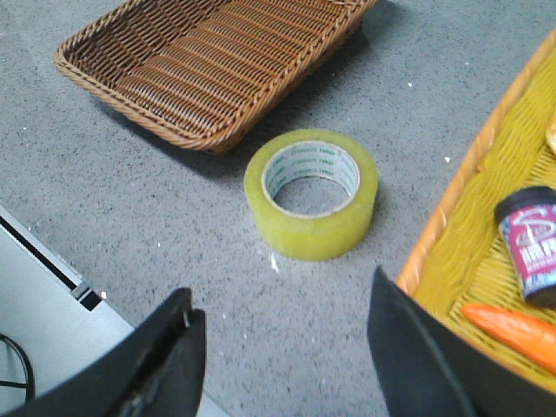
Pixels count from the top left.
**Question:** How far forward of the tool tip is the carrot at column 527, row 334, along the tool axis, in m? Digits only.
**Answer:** 0.134

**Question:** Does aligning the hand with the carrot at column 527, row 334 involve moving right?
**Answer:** yes

